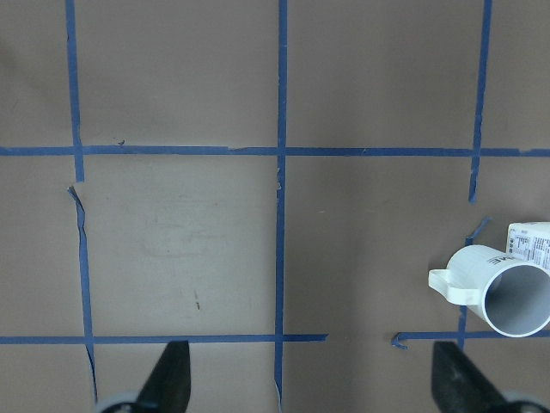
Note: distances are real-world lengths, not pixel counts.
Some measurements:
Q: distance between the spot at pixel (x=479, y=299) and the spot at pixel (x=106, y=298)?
Close to 436mm.

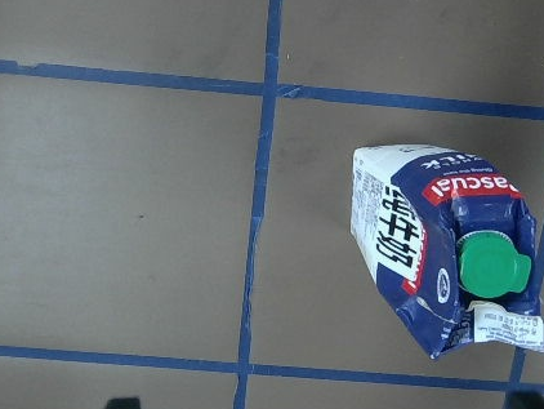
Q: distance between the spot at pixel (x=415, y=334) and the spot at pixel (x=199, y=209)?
Close to 220mm.

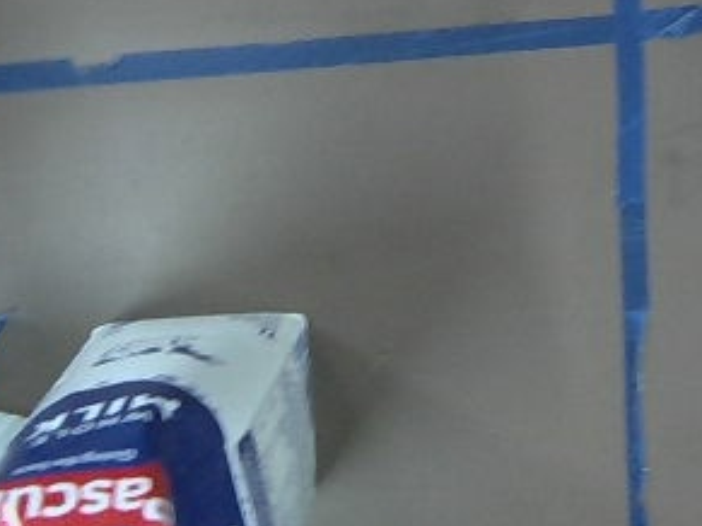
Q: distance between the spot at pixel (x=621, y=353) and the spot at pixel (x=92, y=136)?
Close to 202mm.

